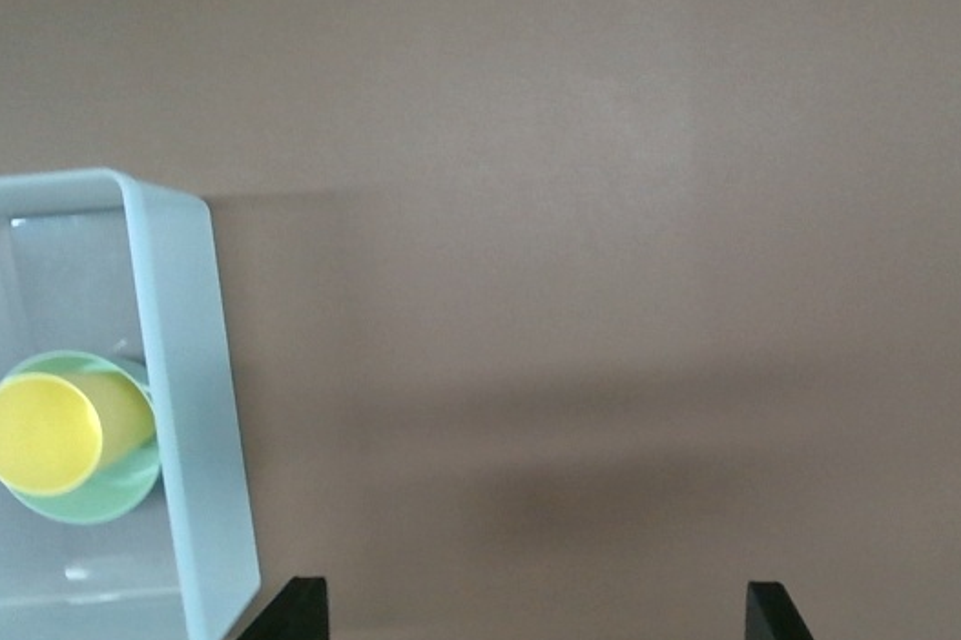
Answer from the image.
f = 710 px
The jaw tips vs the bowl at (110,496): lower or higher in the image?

lower

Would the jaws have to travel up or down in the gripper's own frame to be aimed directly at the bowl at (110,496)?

down

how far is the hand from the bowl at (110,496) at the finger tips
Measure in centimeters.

44.9 cm

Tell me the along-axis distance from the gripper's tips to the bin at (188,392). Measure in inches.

11.6 in

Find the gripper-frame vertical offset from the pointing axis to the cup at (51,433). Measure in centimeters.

3.2 cm down

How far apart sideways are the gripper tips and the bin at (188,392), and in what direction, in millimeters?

249 mm to the left

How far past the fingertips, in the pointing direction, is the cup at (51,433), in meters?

0.281 m

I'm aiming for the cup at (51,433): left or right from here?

left

